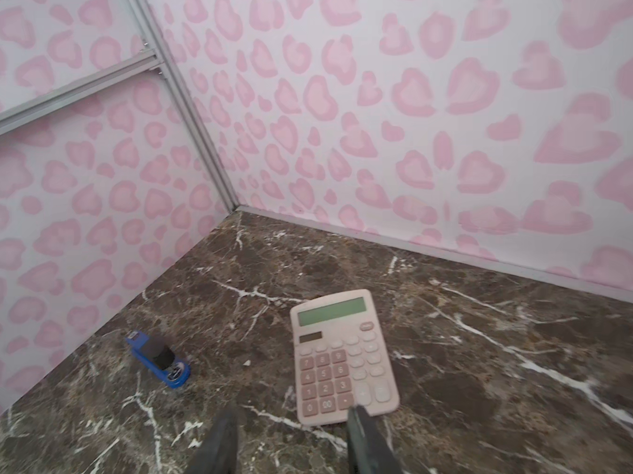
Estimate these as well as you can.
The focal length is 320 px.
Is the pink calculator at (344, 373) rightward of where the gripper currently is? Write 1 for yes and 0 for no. 1
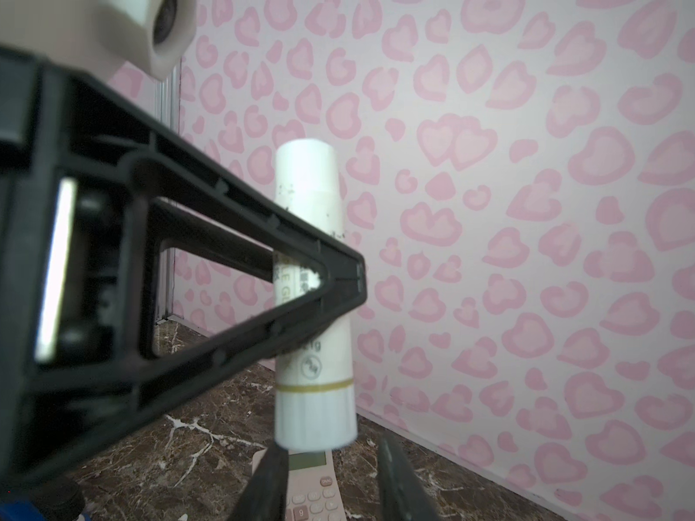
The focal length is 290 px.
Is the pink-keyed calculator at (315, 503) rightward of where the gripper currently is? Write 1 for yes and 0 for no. 0
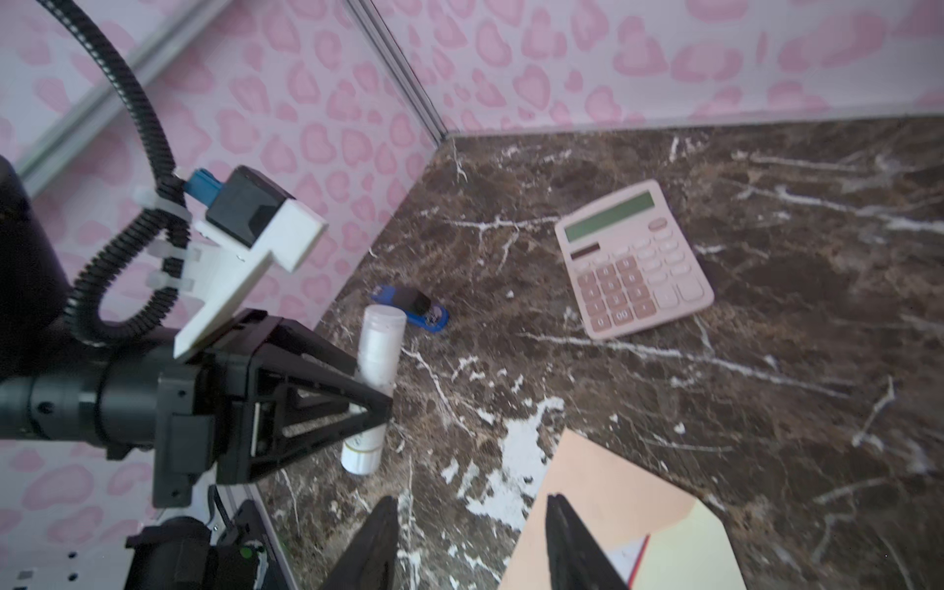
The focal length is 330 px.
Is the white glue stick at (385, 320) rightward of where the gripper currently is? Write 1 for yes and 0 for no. 0
